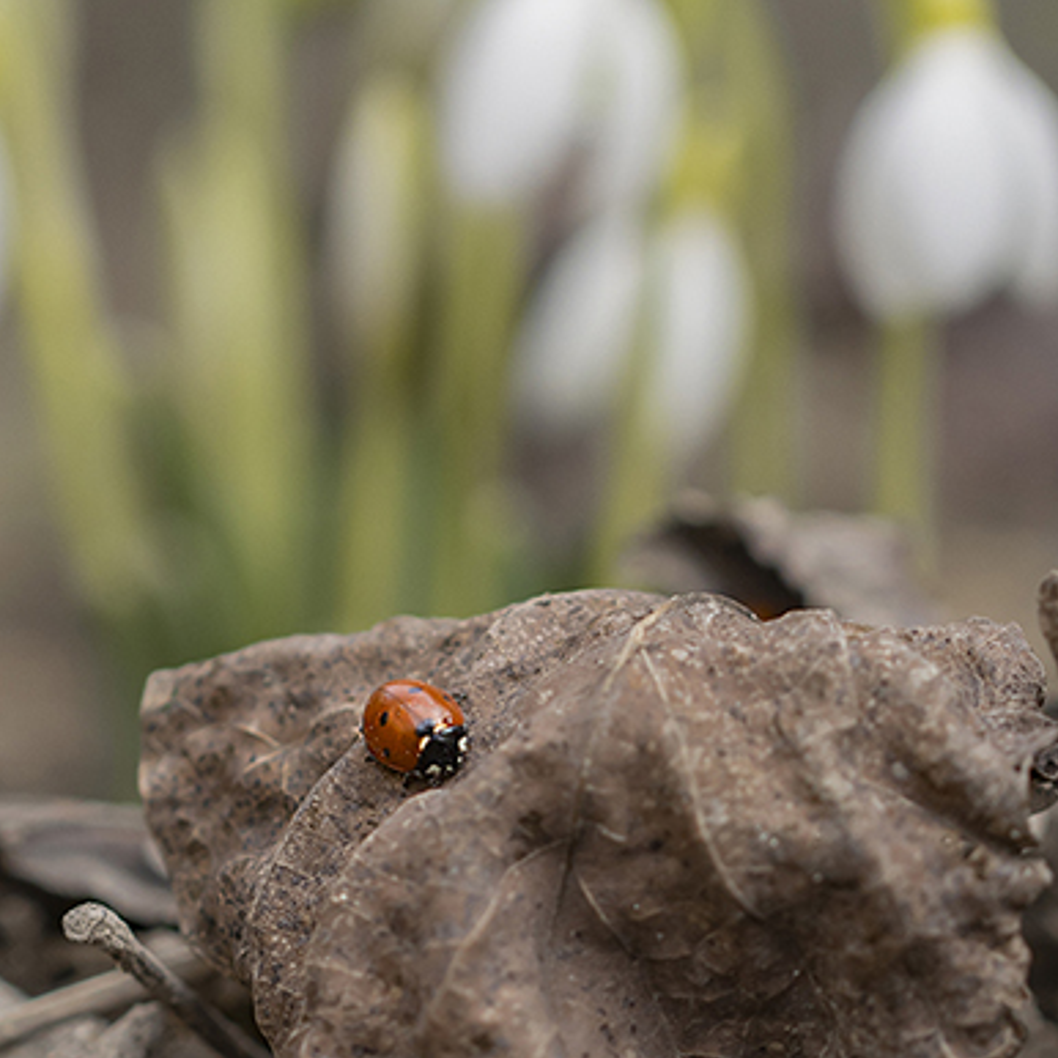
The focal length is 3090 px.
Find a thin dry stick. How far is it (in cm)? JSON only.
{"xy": [6, 1023], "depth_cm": 19.8}
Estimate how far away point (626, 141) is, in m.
0.25
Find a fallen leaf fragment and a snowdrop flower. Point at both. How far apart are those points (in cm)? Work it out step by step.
Fallen leaf fragment: pixel (629, 878), depth ≈ 17.2 cm
Snowdrop flower: pixel (957, 163), depth ≈ 24.3 cm
Difference in the image plane ≈ 5.9 cm
Depth difference = 24.3 - 17.2 = 7.1 cm
Total distance = √(difference in the image plane² + depth difference²) = √(5.9² + 7.1²) = 9.2 cm
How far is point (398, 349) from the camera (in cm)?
28.8
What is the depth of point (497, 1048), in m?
0.17
